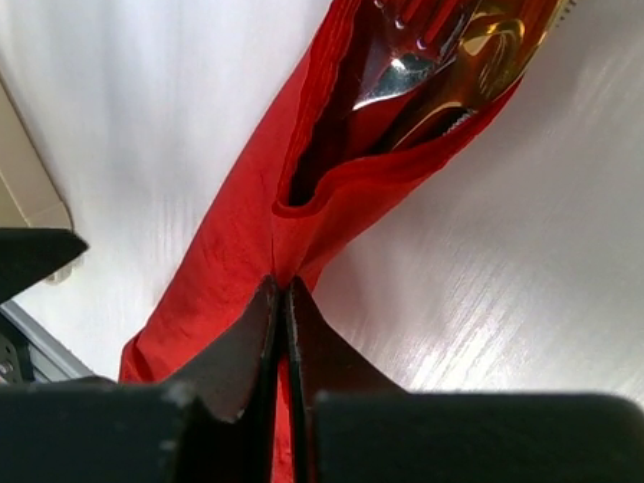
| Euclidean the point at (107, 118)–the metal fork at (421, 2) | 14.2cm. |
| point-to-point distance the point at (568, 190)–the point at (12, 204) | 26.4cm. |
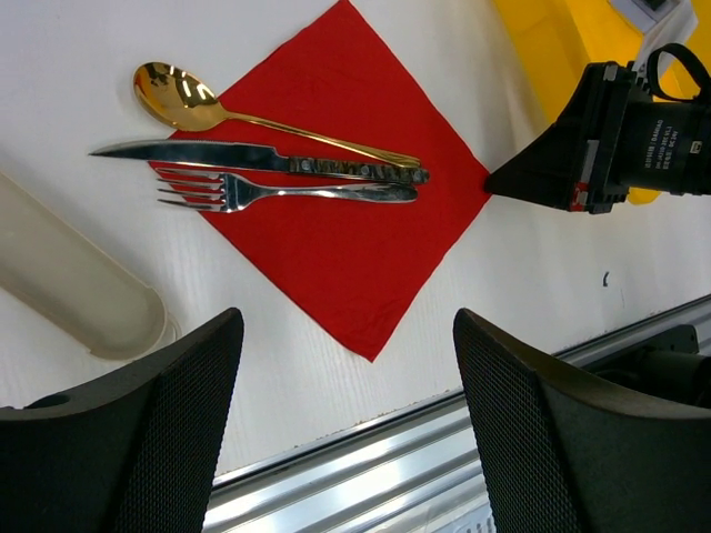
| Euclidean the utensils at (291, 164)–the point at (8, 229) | 16.7cm. |
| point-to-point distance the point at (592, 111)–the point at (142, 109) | 29.0cm. |
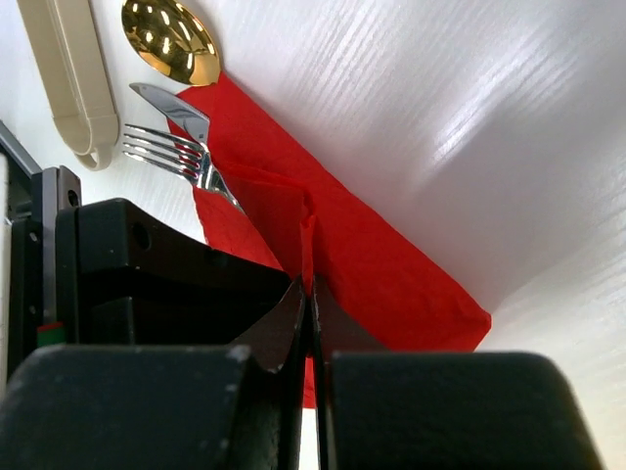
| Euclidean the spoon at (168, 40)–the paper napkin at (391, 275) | 16.2cm. |
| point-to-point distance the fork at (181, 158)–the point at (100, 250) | 13.8cm. |
